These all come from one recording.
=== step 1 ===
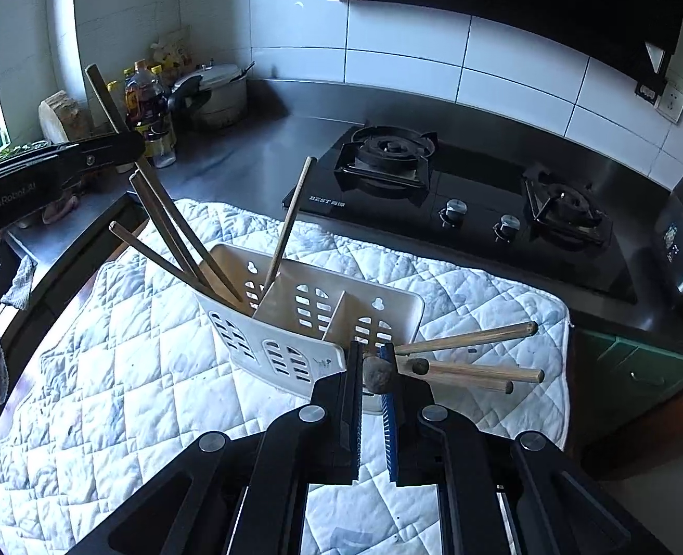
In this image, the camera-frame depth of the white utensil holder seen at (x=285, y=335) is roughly 23.0 cm.
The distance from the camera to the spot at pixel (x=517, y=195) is 64.8 cm.
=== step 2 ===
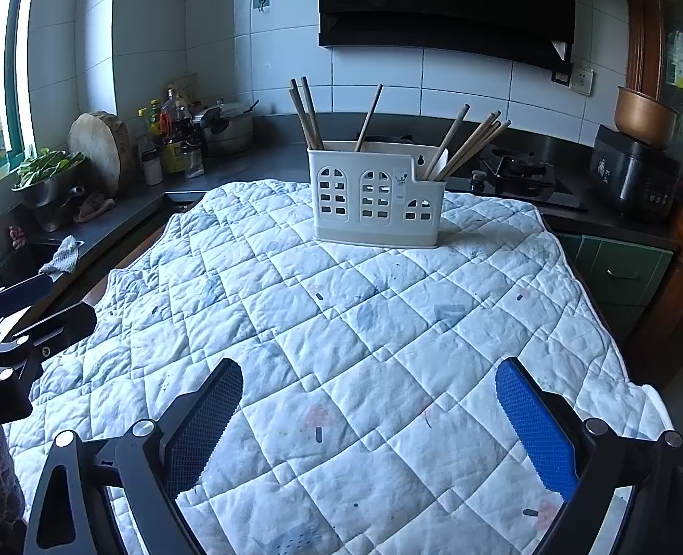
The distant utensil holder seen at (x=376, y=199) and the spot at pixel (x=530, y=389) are 37.9 cm apart.
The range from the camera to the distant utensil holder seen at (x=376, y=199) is 43.3 cm.
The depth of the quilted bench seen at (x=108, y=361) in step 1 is 34.5 cm.
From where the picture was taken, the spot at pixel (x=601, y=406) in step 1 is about 58.0 cm away.
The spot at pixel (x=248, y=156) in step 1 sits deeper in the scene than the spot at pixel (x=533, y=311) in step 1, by 33.2 cm.
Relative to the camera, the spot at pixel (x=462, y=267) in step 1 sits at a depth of 46.6 cm.
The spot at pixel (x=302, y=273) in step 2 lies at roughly 42.4 cm from the camera.
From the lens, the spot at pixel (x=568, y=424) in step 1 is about 28.3 cm away.
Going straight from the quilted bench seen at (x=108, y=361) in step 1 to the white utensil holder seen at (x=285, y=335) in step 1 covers 31.3 cm.
